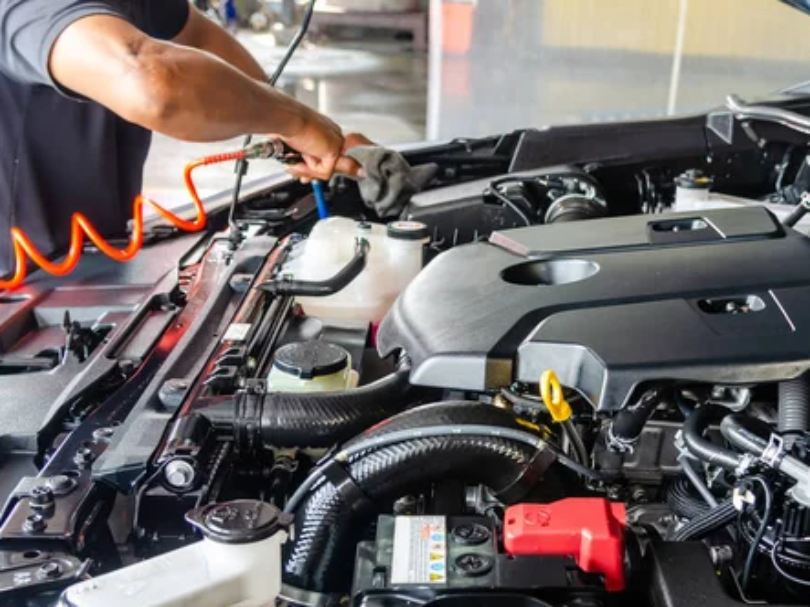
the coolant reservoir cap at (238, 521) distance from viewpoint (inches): 48
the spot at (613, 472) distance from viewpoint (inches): 60
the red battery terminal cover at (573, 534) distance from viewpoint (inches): 52
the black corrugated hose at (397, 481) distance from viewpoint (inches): 55
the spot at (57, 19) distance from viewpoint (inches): 71
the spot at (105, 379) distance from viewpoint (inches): 61
